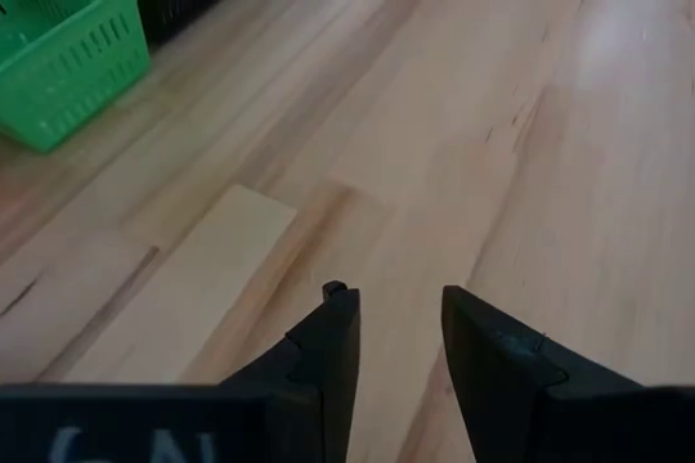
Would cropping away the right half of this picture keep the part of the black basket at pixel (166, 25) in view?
yes
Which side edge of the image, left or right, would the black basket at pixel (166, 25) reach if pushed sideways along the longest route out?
right
